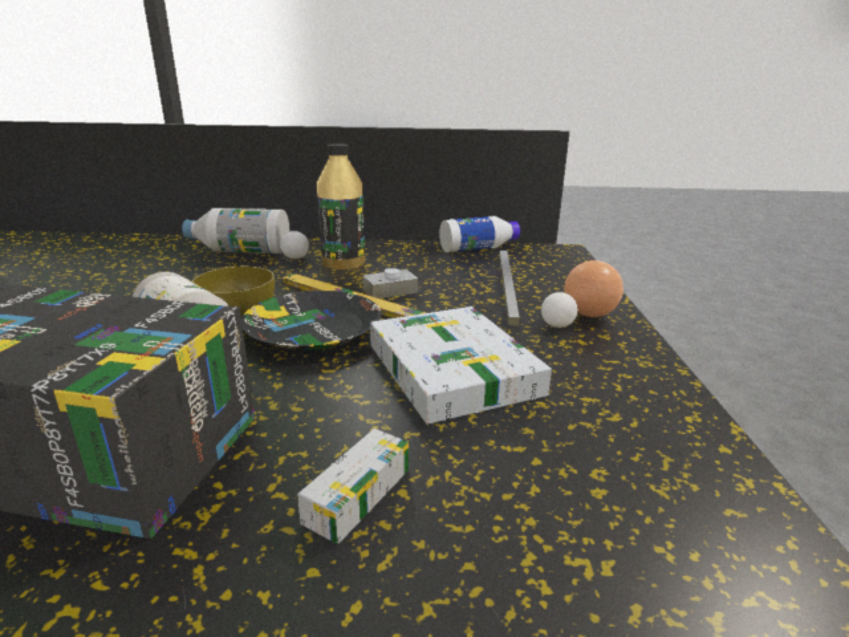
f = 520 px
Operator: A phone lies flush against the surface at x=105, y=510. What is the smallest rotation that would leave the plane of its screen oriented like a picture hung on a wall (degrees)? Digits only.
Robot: 0
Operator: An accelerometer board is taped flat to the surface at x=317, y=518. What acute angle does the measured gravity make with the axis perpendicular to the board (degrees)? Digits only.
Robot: 90
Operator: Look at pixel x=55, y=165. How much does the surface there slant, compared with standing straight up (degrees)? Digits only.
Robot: 0
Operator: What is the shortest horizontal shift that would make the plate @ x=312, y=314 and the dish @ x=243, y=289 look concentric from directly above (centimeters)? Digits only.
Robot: 12
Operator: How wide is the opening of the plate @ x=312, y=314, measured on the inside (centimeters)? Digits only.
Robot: 14
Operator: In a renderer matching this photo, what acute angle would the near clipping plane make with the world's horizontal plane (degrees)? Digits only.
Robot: 66
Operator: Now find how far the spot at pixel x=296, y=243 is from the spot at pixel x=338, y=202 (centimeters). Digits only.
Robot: 11
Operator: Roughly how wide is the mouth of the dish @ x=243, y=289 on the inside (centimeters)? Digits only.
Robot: 9
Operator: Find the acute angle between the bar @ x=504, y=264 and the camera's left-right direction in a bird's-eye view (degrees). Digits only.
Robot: 85
